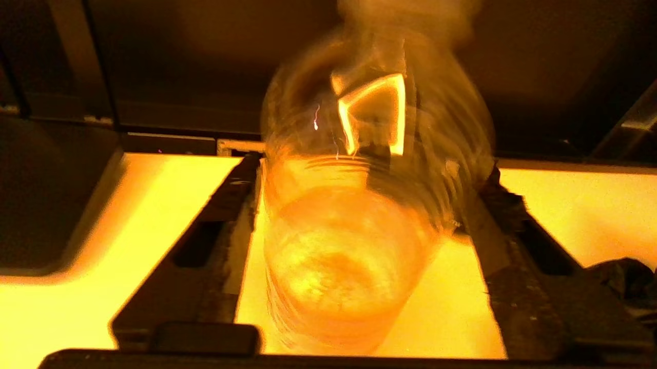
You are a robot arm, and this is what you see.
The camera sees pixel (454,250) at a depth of 26.3 centimeters.
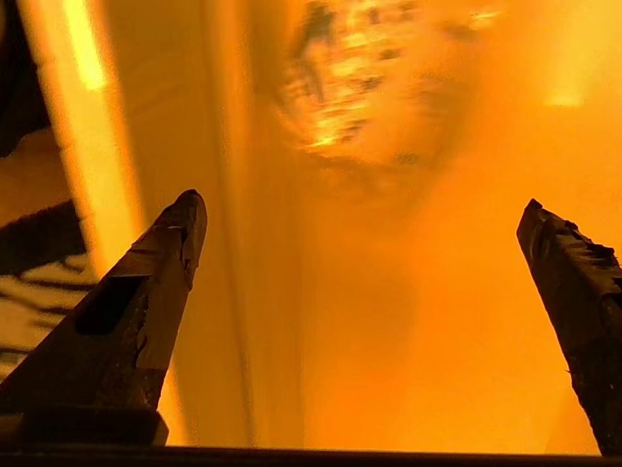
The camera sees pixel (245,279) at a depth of 22.6 centimeters.
